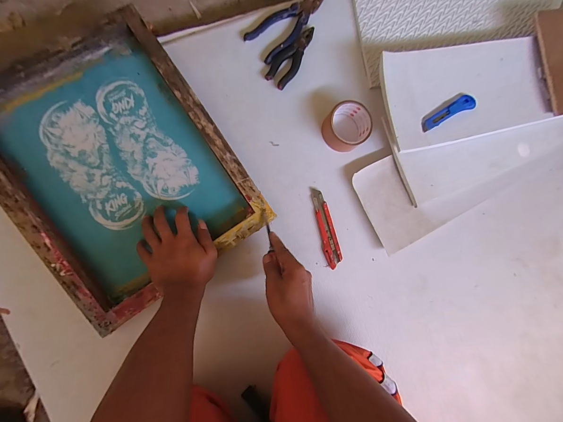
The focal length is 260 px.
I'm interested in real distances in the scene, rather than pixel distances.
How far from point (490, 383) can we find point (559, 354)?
178 mm

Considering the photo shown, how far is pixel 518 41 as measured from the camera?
0.556m

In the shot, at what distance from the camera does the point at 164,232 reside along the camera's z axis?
1.461ft

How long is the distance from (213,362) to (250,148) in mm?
411

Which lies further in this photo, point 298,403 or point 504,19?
point 504,19

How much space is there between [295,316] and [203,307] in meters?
0.203

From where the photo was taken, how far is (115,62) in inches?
18.93

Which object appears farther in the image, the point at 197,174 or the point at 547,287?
the point at 547,287

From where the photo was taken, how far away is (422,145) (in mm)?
527

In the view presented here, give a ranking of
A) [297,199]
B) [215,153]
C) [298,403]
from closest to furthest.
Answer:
[298,403] < [215,153] < [297,199]

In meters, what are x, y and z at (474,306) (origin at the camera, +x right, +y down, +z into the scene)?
(0.424, 0.208, 0.576)

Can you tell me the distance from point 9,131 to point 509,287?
40.49 inches

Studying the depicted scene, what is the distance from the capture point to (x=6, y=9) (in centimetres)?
51.3

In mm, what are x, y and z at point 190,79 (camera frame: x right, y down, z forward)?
(-172, -247, 495)

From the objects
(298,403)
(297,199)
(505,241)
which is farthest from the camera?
(505,241)

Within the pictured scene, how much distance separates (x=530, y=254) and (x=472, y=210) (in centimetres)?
17.7

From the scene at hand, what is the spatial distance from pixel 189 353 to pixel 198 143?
358 mm

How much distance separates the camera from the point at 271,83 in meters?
0.527

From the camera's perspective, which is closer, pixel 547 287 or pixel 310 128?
pixel 310 128

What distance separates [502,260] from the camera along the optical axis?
1.945ft

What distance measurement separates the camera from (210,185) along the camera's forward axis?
50.9 cm

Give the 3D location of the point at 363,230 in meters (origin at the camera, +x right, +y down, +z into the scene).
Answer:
(0.169, 0.040, 0.539)

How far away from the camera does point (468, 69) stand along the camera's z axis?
0.553 metres
